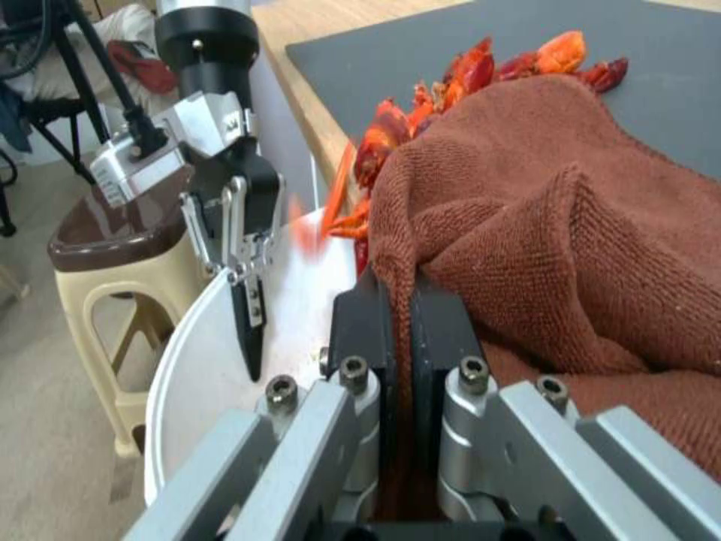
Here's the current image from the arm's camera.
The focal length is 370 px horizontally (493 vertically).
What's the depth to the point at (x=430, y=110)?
0.253 m

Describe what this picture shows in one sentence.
A robot gripper holds a reddish-brown cloth at the edge of a table, beside red and orange pieces that look like crayfish shells, some falling toward a white container, with a second robot arm at the left.

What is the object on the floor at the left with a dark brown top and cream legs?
A stool

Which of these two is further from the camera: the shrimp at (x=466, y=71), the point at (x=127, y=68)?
The point at (x=127, y=68)

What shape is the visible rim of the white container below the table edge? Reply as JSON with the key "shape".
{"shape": "curved"}

